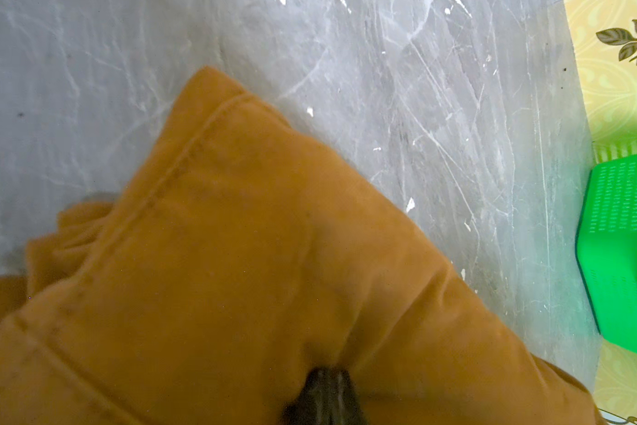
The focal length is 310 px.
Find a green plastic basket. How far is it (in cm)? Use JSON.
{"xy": [629, 226], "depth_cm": 44.4}
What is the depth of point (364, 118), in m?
0.174
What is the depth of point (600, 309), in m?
0.545
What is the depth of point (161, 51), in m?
0.110
